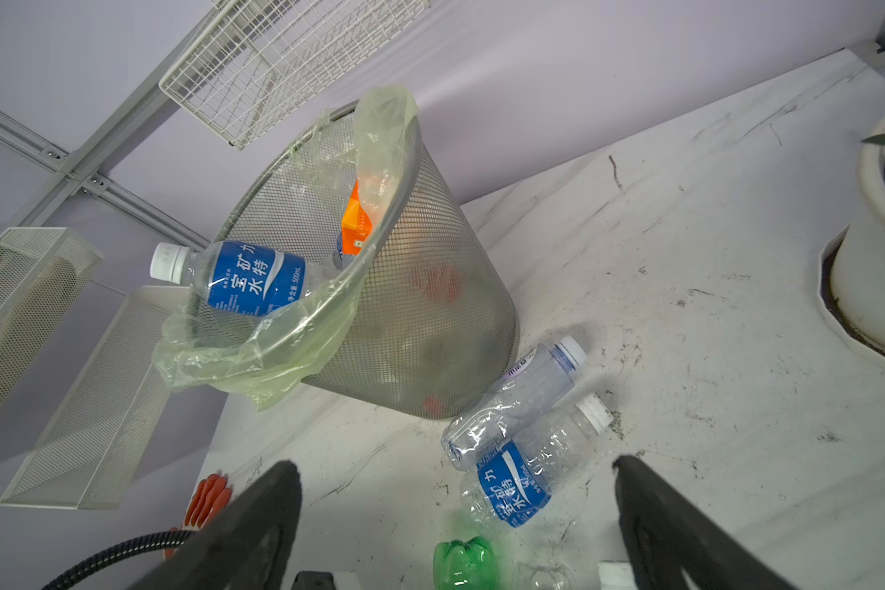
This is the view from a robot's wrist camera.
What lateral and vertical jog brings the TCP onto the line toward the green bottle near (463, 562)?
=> Right by 0 in / down by 10 in.
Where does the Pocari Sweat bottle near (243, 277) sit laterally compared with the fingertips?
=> Left by 7 in.
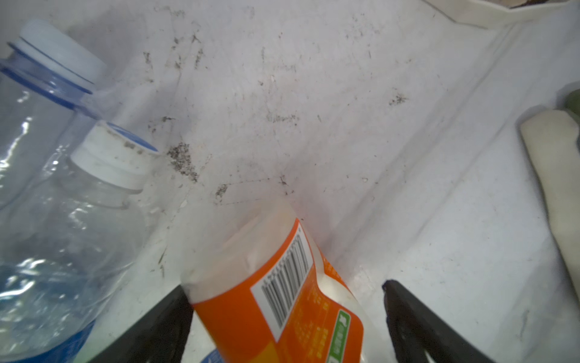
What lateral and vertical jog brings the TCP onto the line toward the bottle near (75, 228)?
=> Left by 4 in / up by 1 in.
